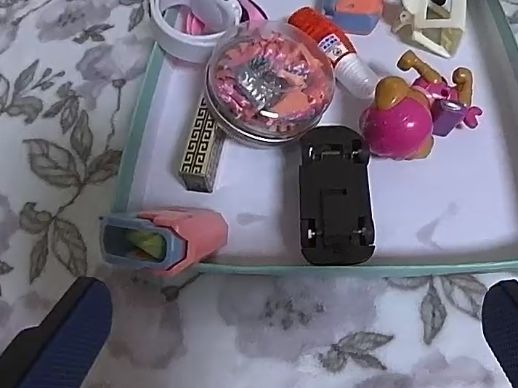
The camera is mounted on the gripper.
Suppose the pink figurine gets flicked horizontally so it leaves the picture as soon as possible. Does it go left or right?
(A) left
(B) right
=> (B)
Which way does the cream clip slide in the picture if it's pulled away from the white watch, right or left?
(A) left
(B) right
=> (B)
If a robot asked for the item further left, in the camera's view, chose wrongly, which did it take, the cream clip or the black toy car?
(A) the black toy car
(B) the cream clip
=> (B)
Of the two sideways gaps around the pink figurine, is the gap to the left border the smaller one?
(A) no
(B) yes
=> (A)
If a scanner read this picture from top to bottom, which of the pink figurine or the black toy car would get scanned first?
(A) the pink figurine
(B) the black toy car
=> (A)
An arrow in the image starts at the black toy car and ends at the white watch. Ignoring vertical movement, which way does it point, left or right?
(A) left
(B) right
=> (A)
